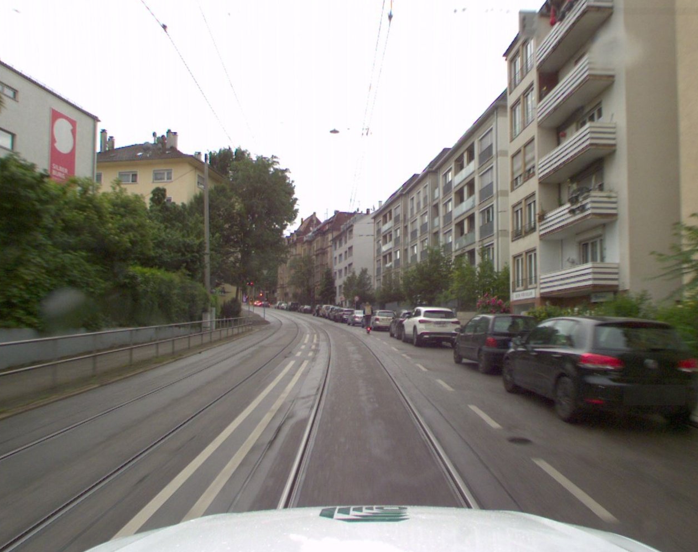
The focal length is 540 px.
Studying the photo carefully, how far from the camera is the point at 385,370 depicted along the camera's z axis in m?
12.5

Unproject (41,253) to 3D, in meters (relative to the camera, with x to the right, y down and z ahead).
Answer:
(-7.97, -0.56, 14.10)

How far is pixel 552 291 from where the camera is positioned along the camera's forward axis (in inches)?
959

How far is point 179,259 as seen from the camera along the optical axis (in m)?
27.6

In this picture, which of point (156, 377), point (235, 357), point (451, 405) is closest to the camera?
point (451, 405)

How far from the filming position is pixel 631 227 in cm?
2014

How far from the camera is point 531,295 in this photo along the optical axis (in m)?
26.5

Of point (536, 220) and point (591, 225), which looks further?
point (536, 220)

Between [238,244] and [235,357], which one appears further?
[238,244]

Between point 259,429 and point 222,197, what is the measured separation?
49953mm

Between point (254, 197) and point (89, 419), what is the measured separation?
170 feet

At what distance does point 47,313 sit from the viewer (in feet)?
46.6

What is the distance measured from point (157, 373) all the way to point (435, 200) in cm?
4501

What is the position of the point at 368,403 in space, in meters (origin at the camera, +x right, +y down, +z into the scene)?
(0.31, 1.95, 8.19)

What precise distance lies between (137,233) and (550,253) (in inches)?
724

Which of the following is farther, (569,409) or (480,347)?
(480,347)

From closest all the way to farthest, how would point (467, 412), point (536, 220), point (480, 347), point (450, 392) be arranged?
point (467, 412) → point (450, 392) → point (480, 347) → point (536, 220)

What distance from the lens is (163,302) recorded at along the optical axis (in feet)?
79.0

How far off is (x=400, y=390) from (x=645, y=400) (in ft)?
13.2

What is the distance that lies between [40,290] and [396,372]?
30.3 ft

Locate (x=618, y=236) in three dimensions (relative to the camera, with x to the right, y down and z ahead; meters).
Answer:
(10.54, -1.49, 20.88)

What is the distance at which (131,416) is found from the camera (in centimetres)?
773

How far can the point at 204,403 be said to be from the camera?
8.61 m
